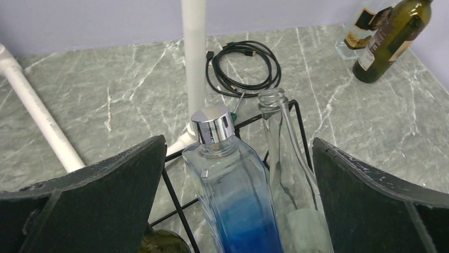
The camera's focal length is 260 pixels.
- the green wine bottle at pixel (162,241) offset from gripper (L/R): 7.4 cm to the left
